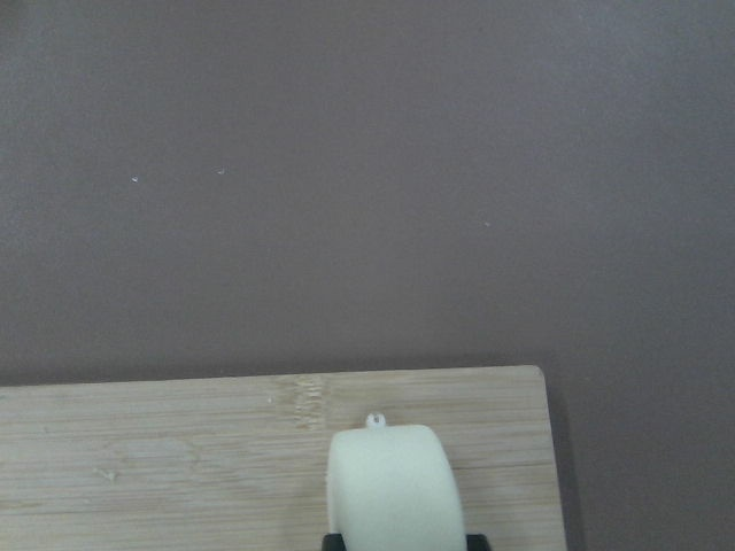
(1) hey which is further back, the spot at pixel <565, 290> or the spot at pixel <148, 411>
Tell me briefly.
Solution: The spot at pixel <565, 290> is the more distant one.
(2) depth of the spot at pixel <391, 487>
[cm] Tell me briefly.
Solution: That's 14.4 cm.
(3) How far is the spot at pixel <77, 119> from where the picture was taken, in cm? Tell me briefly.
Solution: Depth: 23.4 cm.
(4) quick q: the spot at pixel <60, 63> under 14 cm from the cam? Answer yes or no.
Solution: no
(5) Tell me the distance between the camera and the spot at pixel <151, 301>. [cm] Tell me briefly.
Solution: 21.4 cm.
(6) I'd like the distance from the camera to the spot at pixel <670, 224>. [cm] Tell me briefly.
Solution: About 22.9 cm.
